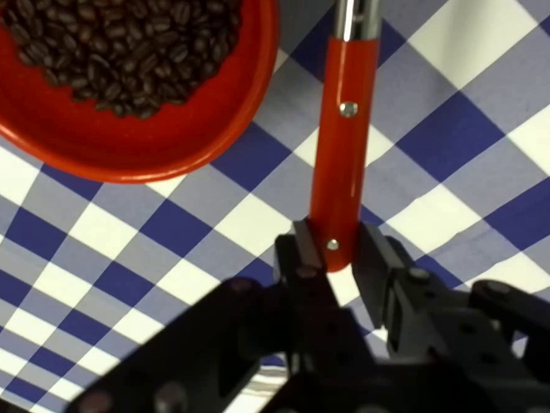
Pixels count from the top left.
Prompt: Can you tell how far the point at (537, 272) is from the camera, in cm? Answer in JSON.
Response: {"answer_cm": 31.7}

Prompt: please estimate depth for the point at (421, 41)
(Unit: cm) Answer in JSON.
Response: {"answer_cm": 23.0}

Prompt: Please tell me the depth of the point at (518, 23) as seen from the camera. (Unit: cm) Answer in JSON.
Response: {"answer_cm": 22.1}

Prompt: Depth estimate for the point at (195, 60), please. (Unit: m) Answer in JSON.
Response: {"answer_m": 0.234}

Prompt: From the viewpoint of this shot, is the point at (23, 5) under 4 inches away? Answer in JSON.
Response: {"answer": false}

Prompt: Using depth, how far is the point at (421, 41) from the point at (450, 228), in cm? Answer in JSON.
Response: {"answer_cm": 12.6}

